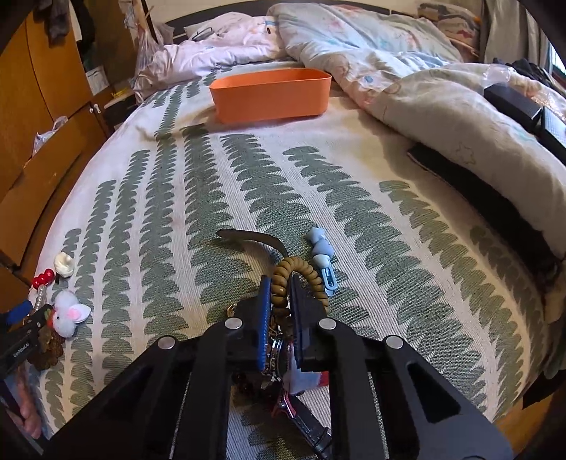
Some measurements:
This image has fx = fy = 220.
- Say how far the rumpled duvet at pixel [442, 117] is from the blue clip at pixel [324, 257]. Use millimetres. Return JSON.
- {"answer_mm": 229}
- Please determine whether the orange bin at pixel [271, 96] is closer to the camera than the watch at pixel [279, 354]. Return JSON.
- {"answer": false}
- Let me know the depth of pixel [354, 82]. Use millimetres. Return JSON.
- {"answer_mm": 331}
- From the camera's point of view, how much farther is pixel [416, 173] than pixel [190, 280]? Use millimetres. Return JSON.
- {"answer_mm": 73}
- Can you tell how far the blue clip at pixel [324, 257] is from the camera? Use millimetres. Return JSON.
- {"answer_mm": 154}
